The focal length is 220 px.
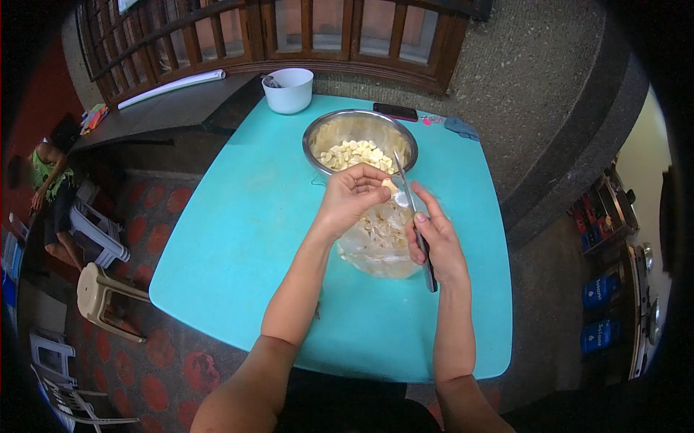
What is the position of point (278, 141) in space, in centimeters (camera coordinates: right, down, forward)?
(-18.9, -25.3, 64.0)

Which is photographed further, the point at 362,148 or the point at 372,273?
the point at 362,148

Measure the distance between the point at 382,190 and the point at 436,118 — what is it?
65.1 cm

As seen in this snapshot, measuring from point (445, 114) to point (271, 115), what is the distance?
687mm

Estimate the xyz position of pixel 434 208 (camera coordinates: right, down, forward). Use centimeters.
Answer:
(13.2, -2.1, 29.1)

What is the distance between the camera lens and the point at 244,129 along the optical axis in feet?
2.180

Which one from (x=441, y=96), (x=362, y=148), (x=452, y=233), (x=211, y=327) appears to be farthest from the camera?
(x=441, y=96)

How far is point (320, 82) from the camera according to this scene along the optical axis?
759 millimetres

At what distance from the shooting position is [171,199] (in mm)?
1357

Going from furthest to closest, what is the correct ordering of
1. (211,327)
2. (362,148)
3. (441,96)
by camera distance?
1. (441,96)
2. (362,148)
3. (211,327)

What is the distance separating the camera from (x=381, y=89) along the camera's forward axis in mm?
741

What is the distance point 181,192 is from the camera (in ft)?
4.681

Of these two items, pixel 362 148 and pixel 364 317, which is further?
pixel 362 148

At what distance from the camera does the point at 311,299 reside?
314 millimetres

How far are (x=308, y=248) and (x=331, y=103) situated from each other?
650 millimetres

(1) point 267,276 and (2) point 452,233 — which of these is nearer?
(2) point 452,233

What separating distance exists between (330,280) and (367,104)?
65.1 cm

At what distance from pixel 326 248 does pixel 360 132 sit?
31.8 centimetres

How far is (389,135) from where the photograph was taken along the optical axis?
50.1 cm

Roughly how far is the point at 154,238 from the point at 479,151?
6.642 feet

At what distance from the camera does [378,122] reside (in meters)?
0.475

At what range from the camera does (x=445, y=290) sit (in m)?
0.278

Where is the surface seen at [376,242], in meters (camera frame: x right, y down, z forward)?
(0.067, 0.035, 0.401)
